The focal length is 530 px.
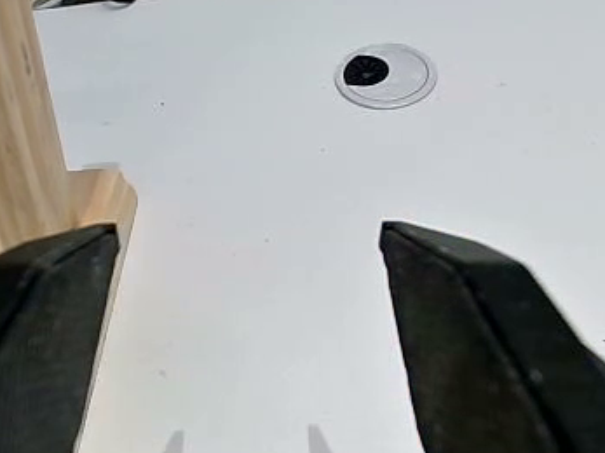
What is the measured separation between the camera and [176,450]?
0.655 feet

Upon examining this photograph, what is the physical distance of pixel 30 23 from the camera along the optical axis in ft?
0.537

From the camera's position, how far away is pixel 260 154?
11.36 inches

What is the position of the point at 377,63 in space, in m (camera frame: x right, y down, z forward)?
(0.045, -0.100, 0.325)

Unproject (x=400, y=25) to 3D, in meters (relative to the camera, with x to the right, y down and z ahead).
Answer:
(0.063, -0.131, 0.347)

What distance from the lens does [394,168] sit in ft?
0.906

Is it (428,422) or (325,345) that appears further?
(325,345)

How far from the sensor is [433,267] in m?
0.079

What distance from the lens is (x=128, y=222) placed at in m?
0.261

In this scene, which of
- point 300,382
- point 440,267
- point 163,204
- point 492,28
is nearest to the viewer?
point 440,267

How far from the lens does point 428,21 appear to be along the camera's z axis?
0.347 m

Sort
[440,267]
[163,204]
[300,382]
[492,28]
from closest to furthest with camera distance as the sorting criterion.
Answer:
[440,267], [300,382], [163,204], [492,28]

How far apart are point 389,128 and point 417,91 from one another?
0.110 feet

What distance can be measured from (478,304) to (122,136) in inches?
10.83

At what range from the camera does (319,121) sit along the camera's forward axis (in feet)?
0.984

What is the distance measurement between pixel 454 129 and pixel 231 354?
0.167 m

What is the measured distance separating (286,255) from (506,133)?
0.438 feet

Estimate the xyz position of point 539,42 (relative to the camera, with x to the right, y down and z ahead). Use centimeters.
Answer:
(13.9, -10.9, 32.6)

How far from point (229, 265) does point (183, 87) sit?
0.453 feet

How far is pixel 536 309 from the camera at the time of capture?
0.221 ft

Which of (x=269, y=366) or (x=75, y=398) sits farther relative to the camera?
(x=269, y=366)

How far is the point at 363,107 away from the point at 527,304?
0.249m

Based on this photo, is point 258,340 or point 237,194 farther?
point 237,194
